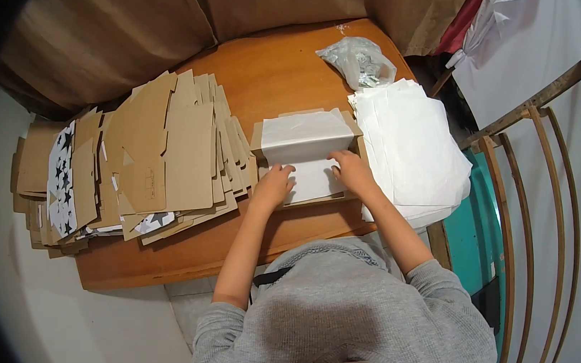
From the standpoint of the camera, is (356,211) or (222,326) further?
(356,211)

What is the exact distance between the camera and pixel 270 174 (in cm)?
45.6

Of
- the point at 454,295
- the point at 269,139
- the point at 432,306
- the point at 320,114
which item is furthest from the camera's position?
the point at 320,114

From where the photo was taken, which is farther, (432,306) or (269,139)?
(269,139)

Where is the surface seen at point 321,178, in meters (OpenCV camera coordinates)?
(0.081, -0.007, 0.566)

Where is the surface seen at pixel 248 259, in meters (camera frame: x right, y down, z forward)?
(-0.078, 0.139, 0.374)

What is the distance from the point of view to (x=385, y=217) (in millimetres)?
375

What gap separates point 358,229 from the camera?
551 millimetres

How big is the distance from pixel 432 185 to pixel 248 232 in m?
0.484

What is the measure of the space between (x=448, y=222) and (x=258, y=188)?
684mm

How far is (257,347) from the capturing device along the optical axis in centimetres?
18.9

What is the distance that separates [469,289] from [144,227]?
1.148 metres

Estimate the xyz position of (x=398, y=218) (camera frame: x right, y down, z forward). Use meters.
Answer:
(0.203, 0.071, 0.376)

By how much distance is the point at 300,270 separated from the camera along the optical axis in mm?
334

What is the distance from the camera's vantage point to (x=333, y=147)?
1.942 feet

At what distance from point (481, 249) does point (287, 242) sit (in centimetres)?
80.2

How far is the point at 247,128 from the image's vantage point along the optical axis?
59.2 centimetres

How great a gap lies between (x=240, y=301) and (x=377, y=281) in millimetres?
257

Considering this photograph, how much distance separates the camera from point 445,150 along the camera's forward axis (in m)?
0.525

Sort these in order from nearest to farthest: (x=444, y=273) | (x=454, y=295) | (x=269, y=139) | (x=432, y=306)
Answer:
(x=432, y=306)
(x=454, y=295)
(x=444, y=273)
(x=269, y=139)

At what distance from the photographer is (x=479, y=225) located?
2.078ft

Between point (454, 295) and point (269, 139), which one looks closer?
point (454, 295)

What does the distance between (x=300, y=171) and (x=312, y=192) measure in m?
0.066
